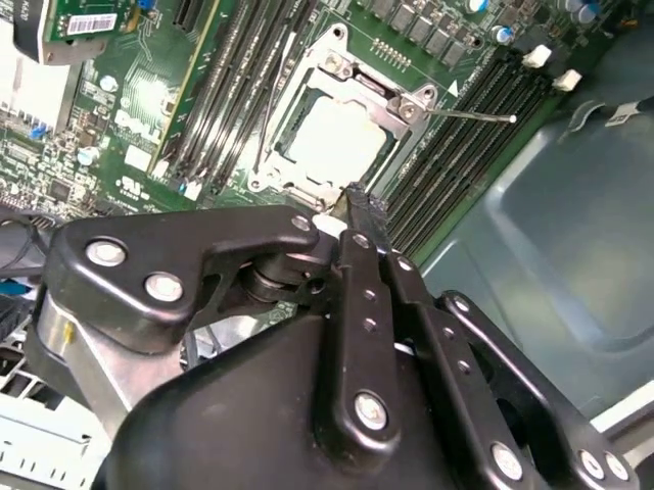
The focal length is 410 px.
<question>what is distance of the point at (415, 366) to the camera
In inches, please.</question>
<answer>Somewhere near 3.5 inches.</answer>
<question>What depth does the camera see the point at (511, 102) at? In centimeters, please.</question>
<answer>I'd say 21.2 centimeters.</answer>
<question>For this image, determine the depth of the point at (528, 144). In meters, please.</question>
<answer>The camera is 0.225 meters from the point at (528, 144).</answer>
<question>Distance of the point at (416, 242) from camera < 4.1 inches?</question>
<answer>no</answer>
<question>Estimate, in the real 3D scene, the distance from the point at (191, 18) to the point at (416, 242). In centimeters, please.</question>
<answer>Roughly 17.4 centimeters.</answer>
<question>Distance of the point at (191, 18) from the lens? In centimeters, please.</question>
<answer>19.1 centimeters.</answer>
